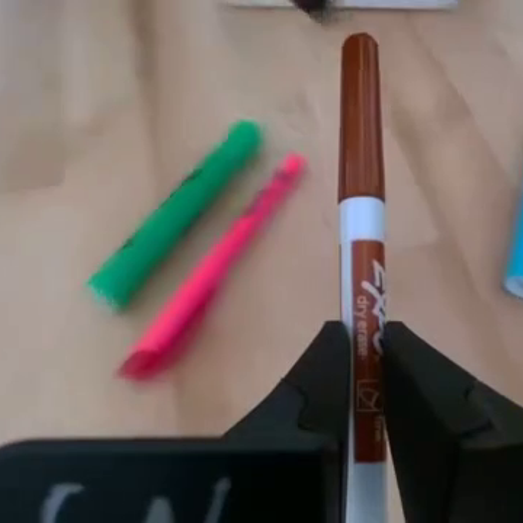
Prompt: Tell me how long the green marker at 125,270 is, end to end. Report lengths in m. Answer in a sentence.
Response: Measured along its longest side, the green marker at 125,270 is about 0.117 m.

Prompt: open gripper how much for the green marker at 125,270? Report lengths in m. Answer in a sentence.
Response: In reality, the green marker at 125,270 is 0.016 m wide.

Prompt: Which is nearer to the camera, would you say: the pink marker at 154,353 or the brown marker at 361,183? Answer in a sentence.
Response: Between the pink marker at 154,353 and the brown marker at 361,183, the one that comes first in depth is the brown marker.

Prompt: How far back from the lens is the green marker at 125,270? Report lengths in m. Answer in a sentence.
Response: The distance between the lens and the green marker at 125,270 is 0.202 m.

